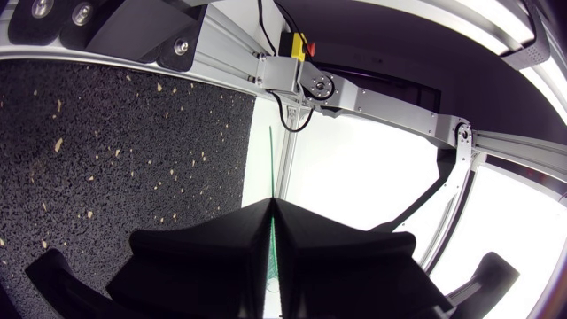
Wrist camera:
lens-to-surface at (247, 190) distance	18.7in
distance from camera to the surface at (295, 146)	29.8in
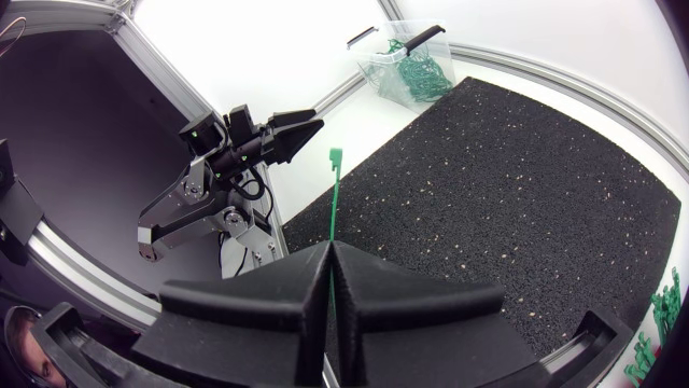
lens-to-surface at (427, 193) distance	15.4in
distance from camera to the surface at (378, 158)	20.1in
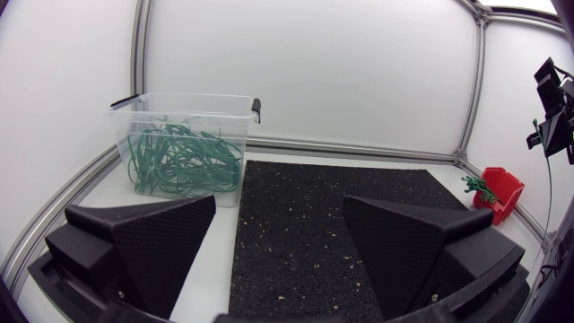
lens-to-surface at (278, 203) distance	14.5in
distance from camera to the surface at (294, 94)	23.2in
